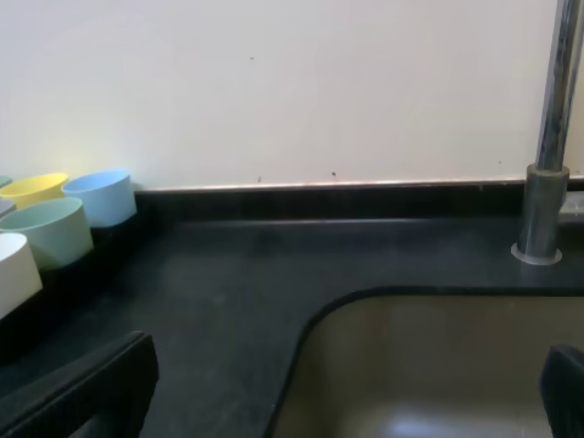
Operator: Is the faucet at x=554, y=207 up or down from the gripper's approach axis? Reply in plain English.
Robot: Move the gripper down.
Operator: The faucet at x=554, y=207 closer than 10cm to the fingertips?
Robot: Nope.
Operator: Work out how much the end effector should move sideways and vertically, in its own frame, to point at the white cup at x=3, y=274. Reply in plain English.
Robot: It's 28.9cm left and 11.6cm down.
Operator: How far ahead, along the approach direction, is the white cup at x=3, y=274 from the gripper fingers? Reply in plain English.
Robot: That'd be 18.5cm.
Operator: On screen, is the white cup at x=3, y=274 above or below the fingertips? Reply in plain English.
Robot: The white cup at x=3, y=274 appears above the fingertips in the picture.
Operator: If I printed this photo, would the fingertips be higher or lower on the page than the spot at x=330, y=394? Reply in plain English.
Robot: The fingertips are higher in the photo.
